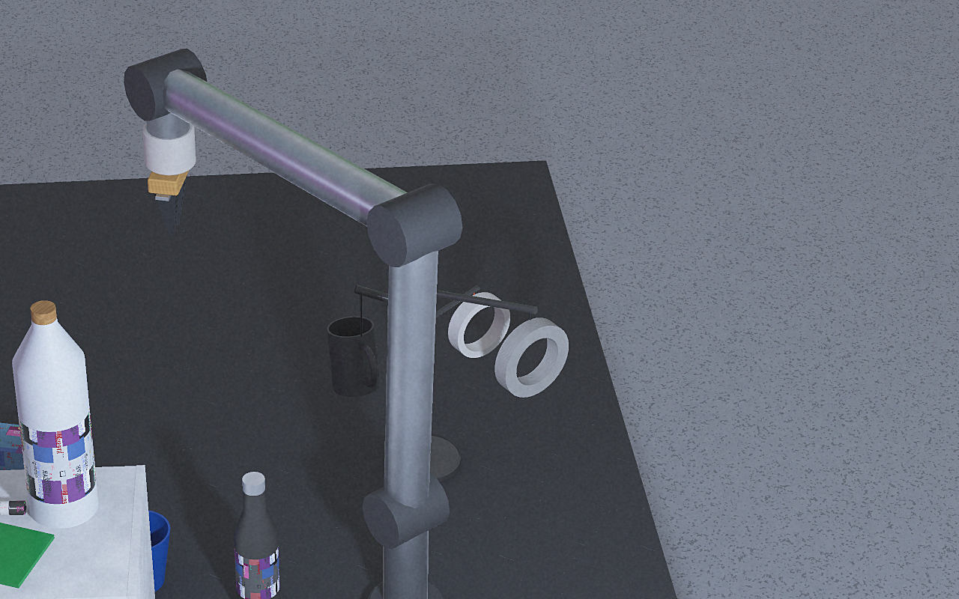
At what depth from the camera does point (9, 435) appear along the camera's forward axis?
323.5cm

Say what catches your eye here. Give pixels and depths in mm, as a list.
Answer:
- bottle (256, 544): 2981 mm

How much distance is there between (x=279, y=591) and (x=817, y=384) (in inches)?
78.74

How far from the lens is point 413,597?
3.014 m

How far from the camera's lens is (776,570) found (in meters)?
4.269

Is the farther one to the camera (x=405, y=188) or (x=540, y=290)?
(x=405, y=188)

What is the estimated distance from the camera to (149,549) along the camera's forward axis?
2964mm

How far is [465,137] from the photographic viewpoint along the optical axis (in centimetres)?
562.4

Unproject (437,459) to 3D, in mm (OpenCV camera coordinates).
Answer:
(-64, 242, 3347)

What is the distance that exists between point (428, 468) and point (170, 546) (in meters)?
0.489

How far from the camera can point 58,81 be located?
228.85 inches

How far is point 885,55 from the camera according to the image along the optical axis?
6050 mm

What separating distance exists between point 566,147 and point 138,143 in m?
1.080

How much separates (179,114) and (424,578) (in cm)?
71.4

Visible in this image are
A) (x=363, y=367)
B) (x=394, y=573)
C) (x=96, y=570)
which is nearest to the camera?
(x=96, y=570)

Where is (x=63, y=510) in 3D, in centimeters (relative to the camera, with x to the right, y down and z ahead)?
(-52.7, 26.7, 279.6)

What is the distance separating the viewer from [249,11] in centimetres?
617.6

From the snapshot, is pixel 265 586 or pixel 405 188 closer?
pixel 265 586
